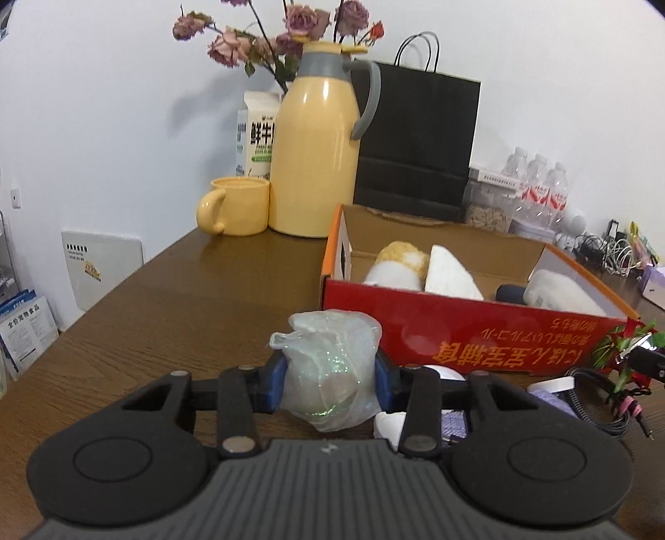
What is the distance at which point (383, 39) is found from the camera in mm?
532

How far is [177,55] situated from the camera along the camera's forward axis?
22.40 inches

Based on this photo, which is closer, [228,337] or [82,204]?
[228,337]

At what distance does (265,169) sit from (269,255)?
20.4 centimetres

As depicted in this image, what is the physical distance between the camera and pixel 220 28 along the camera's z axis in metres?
0.54

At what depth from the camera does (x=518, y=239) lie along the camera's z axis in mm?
394

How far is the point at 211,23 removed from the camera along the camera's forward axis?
41.8 cm

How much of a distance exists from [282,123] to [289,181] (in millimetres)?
91

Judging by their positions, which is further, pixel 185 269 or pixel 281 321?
pixel 185 269

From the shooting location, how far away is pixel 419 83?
0.49 metres

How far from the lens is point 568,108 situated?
52.8 cm

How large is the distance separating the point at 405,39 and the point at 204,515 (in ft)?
2.54

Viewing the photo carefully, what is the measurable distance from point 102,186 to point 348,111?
31.22 inches

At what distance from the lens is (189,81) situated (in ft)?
1.98

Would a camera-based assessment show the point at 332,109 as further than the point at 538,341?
Yes

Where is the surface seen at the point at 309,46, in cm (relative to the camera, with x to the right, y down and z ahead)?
(-3.1, -35.4, 37.8)

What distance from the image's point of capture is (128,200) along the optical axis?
2.452 feet

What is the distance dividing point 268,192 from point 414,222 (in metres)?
0.23

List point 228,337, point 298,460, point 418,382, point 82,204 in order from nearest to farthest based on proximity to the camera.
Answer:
point 298,460 < point 418,382 < point 228,337 < point 82,204

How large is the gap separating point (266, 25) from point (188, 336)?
27.70 inches

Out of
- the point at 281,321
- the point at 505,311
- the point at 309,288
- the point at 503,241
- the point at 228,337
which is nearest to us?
the point at 505,311

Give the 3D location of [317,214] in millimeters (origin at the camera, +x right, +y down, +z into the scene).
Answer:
(-20, -95, 461)

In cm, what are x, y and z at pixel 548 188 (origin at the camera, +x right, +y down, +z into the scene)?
(52.5, -21.4, 59.3)
